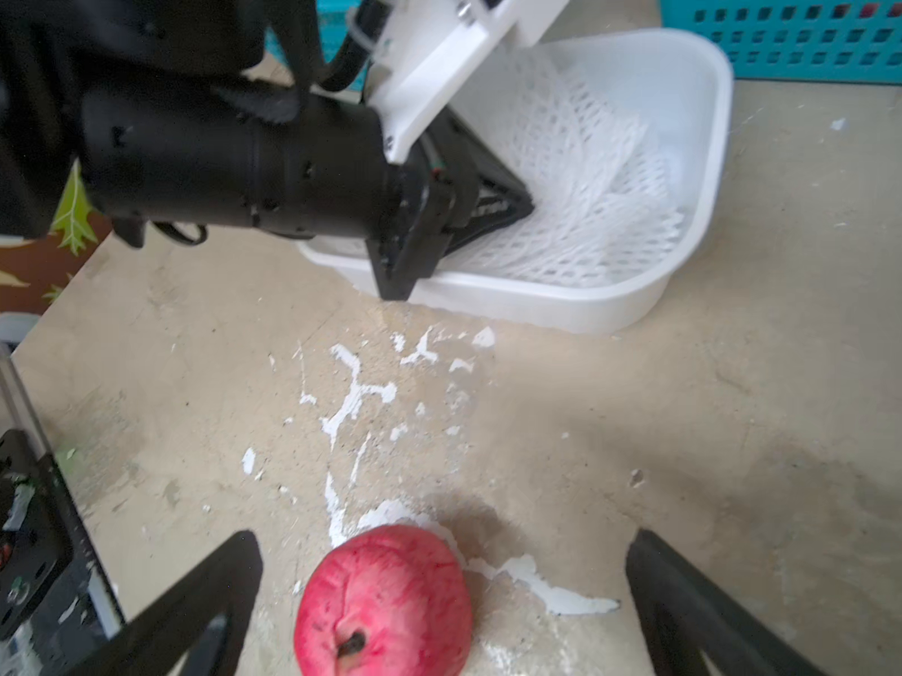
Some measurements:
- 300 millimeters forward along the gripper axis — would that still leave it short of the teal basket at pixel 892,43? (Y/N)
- N
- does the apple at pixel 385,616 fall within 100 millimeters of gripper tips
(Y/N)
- Y
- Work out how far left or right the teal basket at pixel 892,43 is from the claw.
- 230 millimeters right.
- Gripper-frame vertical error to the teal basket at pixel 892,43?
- Offset is 127 millimeters up.
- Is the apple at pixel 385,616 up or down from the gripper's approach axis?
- It's down in the gripper's frame.
